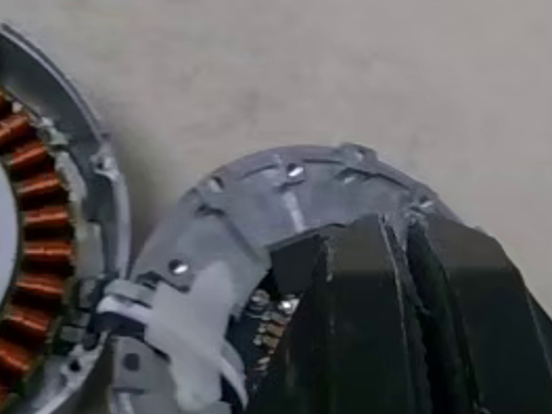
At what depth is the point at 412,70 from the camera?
0.654ft

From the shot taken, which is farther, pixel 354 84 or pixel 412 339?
pixel 354 84

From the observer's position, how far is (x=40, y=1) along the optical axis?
6.87 inches

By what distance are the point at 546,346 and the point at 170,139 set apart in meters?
0.116

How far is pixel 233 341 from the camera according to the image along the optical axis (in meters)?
0.130

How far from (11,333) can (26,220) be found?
1.8 centimetres

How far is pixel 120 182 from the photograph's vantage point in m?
0.138

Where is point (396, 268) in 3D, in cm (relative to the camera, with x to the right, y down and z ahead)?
(1.1, 0.6, 7.6)

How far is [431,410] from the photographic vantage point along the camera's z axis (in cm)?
6.3

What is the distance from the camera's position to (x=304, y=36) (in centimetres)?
19.2

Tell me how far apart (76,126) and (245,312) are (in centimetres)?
4.3

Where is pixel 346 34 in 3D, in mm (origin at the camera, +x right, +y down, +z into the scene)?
(17, -41, 196)

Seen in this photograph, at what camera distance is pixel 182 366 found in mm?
125

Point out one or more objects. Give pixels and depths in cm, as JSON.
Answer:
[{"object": "lid", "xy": [197, 341], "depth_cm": 12.6}]

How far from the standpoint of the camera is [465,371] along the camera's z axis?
0.212ft

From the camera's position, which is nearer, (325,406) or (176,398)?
(325,406)

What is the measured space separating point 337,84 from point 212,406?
0.090 metres

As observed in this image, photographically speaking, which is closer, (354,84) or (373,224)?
(373,224)
